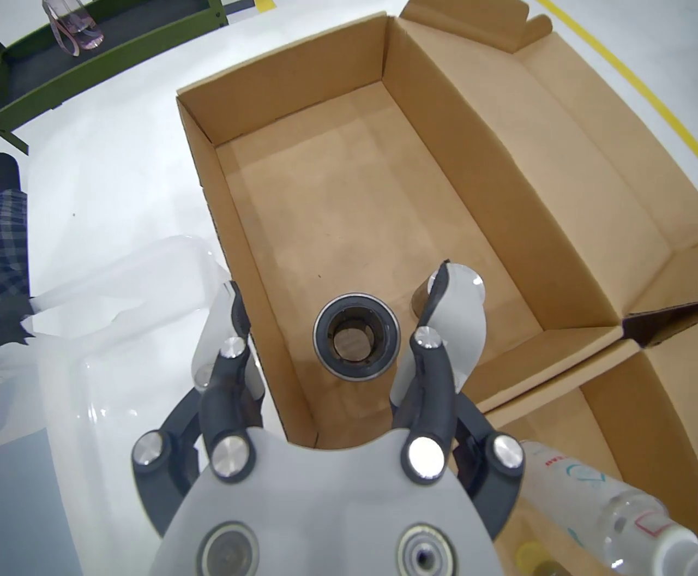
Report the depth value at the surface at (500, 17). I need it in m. 0.260 m.
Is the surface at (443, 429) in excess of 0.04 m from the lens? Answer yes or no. Yes.
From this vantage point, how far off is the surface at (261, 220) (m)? 0.254 m.
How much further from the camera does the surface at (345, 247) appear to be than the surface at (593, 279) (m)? 0.088 m.
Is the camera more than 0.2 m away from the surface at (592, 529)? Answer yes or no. No.
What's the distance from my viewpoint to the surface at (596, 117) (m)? 0.270 m.
